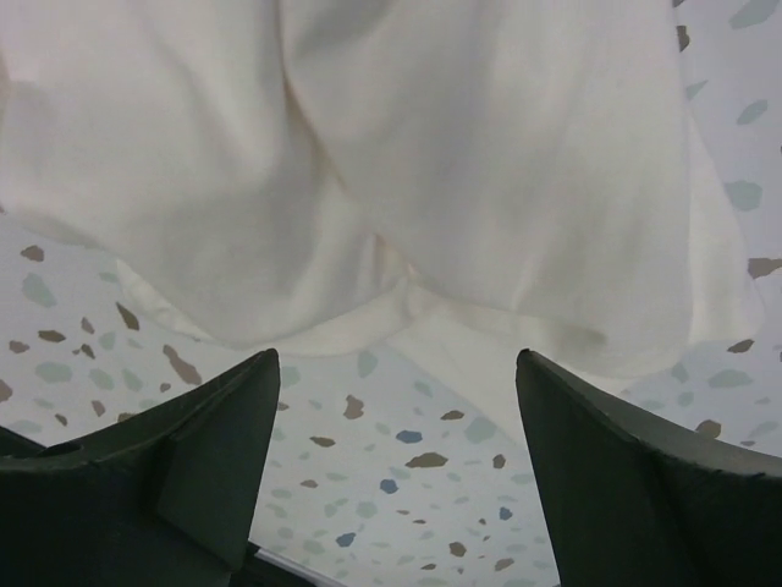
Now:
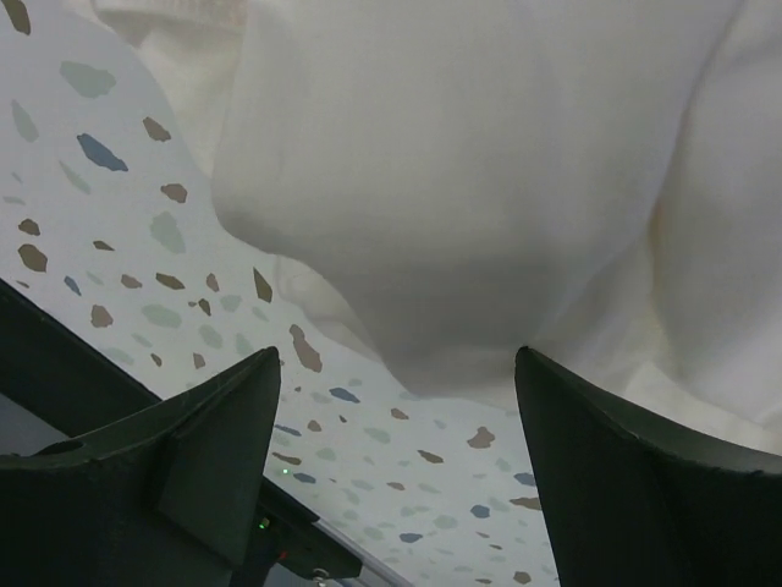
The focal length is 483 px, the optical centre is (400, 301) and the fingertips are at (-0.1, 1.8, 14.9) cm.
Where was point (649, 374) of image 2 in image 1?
[416, 294]
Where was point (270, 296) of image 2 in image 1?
[137, 324]
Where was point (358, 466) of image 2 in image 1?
[270, 474]
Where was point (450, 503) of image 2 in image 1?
[360, 486]
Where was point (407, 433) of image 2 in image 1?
[294, 423]
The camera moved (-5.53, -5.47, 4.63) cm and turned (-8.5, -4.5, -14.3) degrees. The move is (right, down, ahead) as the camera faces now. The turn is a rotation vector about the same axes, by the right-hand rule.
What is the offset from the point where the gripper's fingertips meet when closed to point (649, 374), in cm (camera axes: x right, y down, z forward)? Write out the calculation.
In image 1: (416, 294)
Lens distortion: small
Corrected for the turn = (416, 294) rotated by (8.5, 4.5, 14.3) degrees = (465, 231)
Shift in x = 465 - 649 = -184 px
Pixels from centre = 465 - 400 = 65 px
Depth = (focal length * move right - pixels from centre * move ahead) / shift = (483 * (-5.53) - 65 * 4.63) / (-184) = (-2670.99 - 300.95) / (-184) = -2971.94 / (-184) = 16.2 cm
Right of the camera = (x - centre x) * depth / focal length = (649 - 400) * 16.2 / 483 = 8.4 cm
Down from the camera = (y - centre y) * depth / focal length = (374 - 301) * 16.2 / 483 = 2.4 cm
Offset = (right, down, depth) - fingertips = (8.4, 2.4, 16.2) - (-0.1, 1.8, 14.9) = (8.5, 0.6, 1.3) cm
Between the fingers? no
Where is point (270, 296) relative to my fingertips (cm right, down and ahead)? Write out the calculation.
In image 1: (137, 324)
Lens distortion: small
Corrected for the turn = (137, 324) rotated by (8.5, 4.5, 14.3) degrees = (192, 194)
Shift in y = 194 - 296 = -102 px
Pixels from centre = 194 - 301 = -107 px
Depth = (focal length * move down - pixels from centre * move ahead) / shift = (483 * (-5.47) - (-107) * 4.63) / (-102) = (-2642.01 - (-495.41)) / (-102) = -2146.6 / (-102) = 21.0 cm
Right of the camera = (x - centre x) * depth / focal length = (270 - 400) * 21.0 / 483 = -5.7 cm
Down from the camera = (y - centre y) * depth / focal length = (296 - 301) * 21.0 / 483 = -0.2 cm
Offset = (right, down, depth) - fingertips = (-5.7, -0.2, 21.0) - (-0.1, 1.8, 14.9) = (-5.6, -2.0, 6.1) cm
Between the fingers? no
